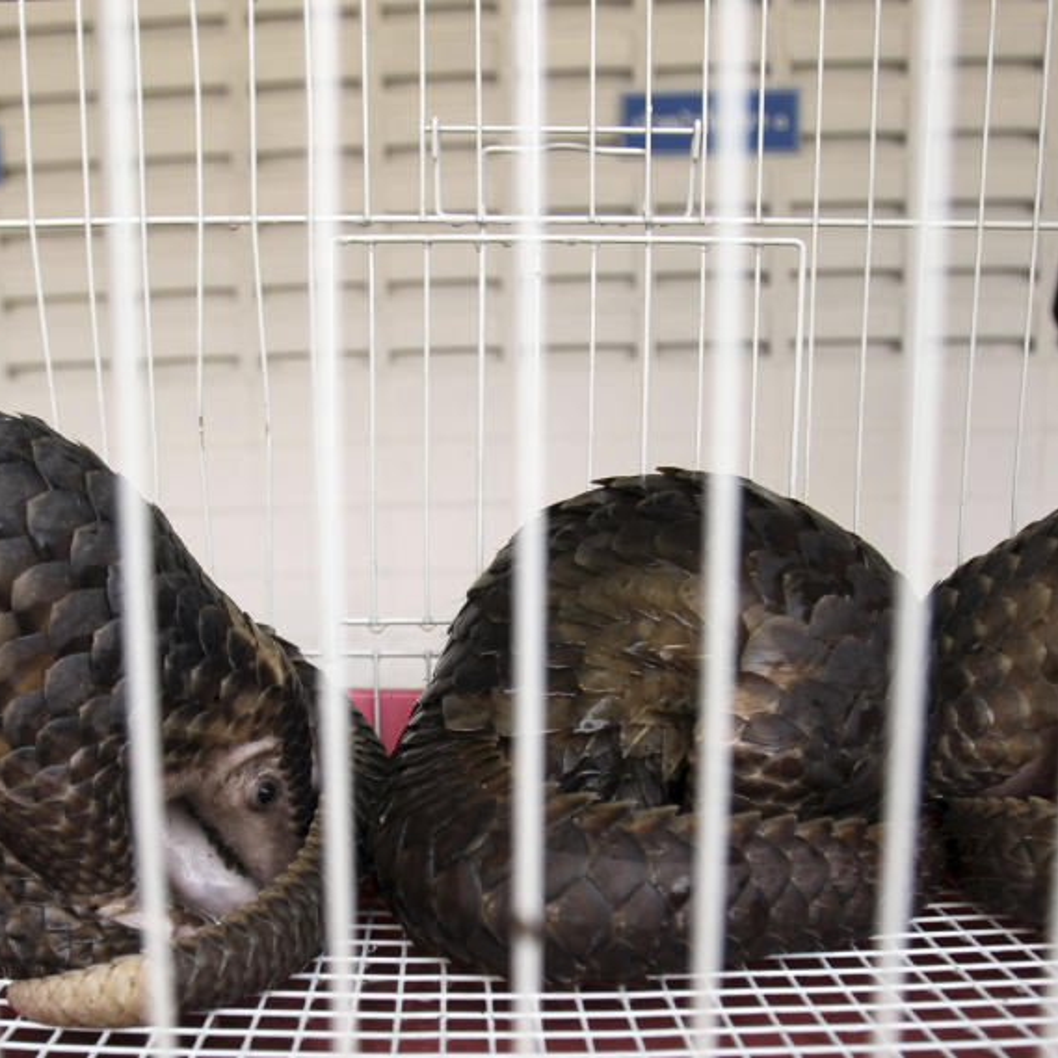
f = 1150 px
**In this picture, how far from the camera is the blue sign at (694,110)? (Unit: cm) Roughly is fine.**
200 cm

